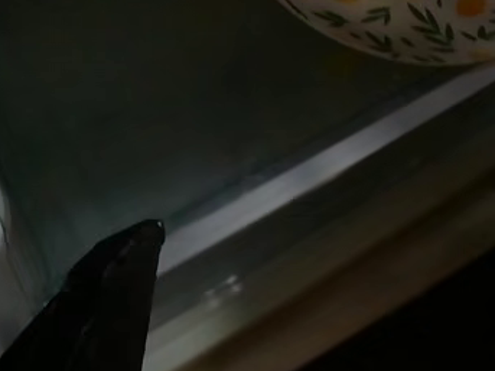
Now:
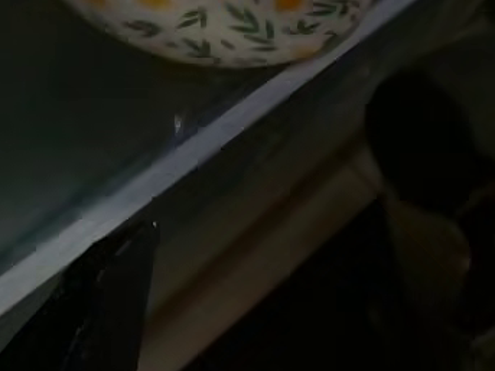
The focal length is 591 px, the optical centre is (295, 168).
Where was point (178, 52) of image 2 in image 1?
[360, 43]
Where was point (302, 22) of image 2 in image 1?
[483, 28]
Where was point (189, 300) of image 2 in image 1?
[319, 301]
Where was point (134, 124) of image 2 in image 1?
[312, 108]
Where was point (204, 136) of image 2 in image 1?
[375, 126]
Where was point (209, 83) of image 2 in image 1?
[386, 77]
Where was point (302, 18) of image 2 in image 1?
[483, 24]
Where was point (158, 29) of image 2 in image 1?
[344, 21]
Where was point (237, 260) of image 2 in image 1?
[370, 270]
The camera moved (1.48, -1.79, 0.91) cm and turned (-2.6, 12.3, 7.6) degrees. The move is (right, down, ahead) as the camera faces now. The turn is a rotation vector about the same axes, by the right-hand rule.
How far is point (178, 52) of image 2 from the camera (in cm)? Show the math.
Same point in image 1: (360, 43)
Lens distortion: small
Corrected for the turn = (360, 43) rotated by (2.6, -12.3, -7.6) degrees = (214, 15)
Shift in y = 15 - 52 = -37 px
Pixels from centre = 15 - 168 = -153 px
Depth = (focal length * move down - pixels from centre * move ahead) / shift = (591 * (-1.79) - (-153) * 0.91) / (-37) = (-1057.89 - (-139.23)) / (-37) = -918.66 / (-37) = 24.8 cm
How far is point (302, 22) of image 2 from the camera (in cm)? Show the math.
Same point in image 1: (483, 28)
Lens distortion: small
Corrected for the turn = (483, 28) rotated by (2.6, -12.3, -7.6) degrees = (331, -9)
Shift in y = -9 - 22 = -31 px
Pixels from centre = -9 - 168 = -177 px
Depth = (focal length * move down - pixels from centre * move ahead) / shift = (591 * (-1.79) - (-177) * 0.91) / (-31) = (-1057.89 - (-161.07)) / (-31) = -896.82 / (-31) = 28.9 cm
